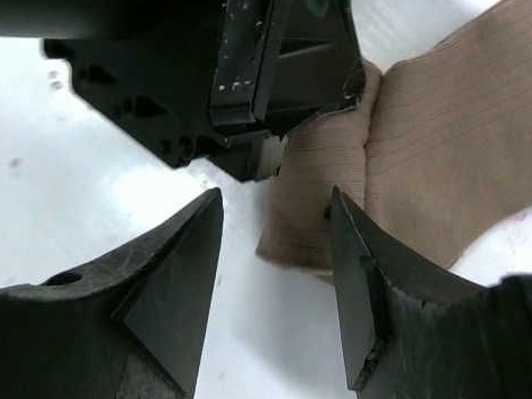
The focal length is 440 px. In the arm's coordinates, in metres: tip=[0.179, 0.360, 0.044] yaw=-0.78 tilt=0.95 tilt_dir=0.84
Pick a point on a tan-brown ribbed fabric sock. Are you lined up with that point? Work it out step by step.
Tan-brown ribbed fabric sock: at (520, 109)
Where the gripper would land if it went straight down: (278, 199)
Error right in the image ≈ 0.098 m
Error up in the image ≈ 0.036 m
Image right, in the arm's axes = (cos(yaw), sin(yaw)) = (cos(-0.78), sin(-0.78)) = (0.711, -0.703)
Image up, in the arm's axes = (-sin(yaw), cos(yaw)) = (0.703, 0.711)
Move = error right · image right + error up · image up = 0.098 · (0.711, -0.703) + 0.036 · (0.703, 0.711) = (0.095, -0.043) m
Goal = tip + move = (0.179, 0.360) + (0.095, -0.043) = (0.274, 0.317) m
Distance to move = √(0.095² + (-0.043)²) = 0.104 m
Lined up (within 0.02 m)? 0.104 ≥ 0.02, so no
